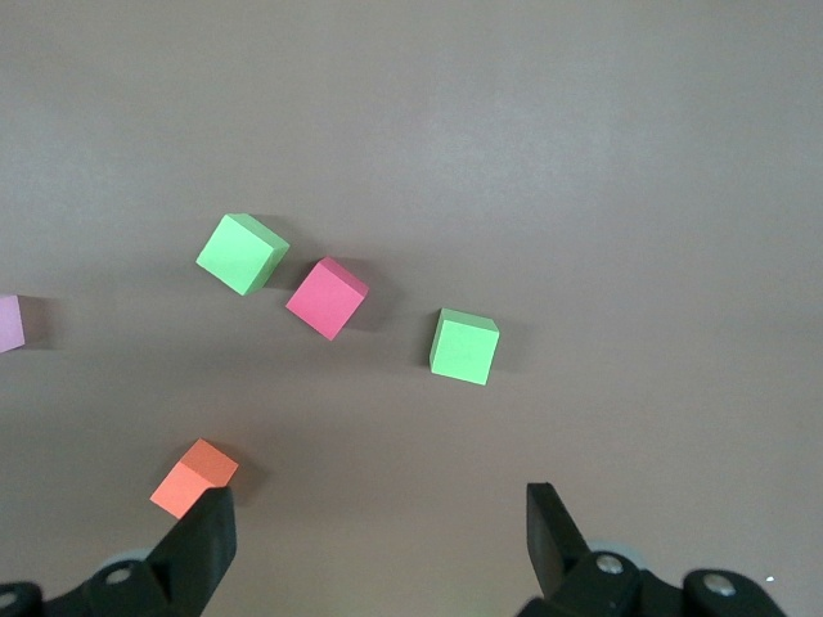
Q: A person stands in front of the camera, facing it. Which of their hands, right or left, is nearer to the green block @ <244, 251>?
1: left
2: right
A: 2
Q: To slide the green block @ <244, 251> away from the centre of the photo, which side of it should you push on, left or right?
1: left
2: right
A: 2
